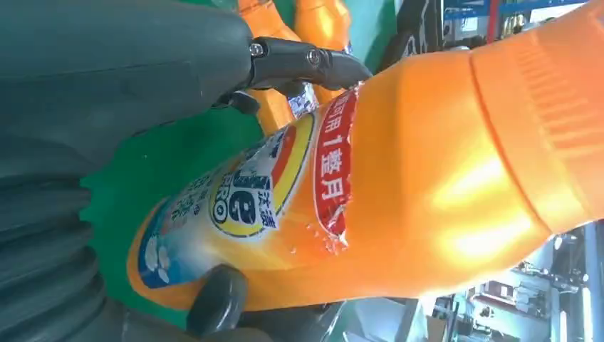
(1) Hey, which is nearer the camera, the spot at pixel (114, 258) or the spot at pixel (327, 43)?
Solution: The spot at pixel (114, 258).
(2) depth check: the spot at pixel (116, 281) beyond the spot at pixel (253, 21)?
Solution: No.
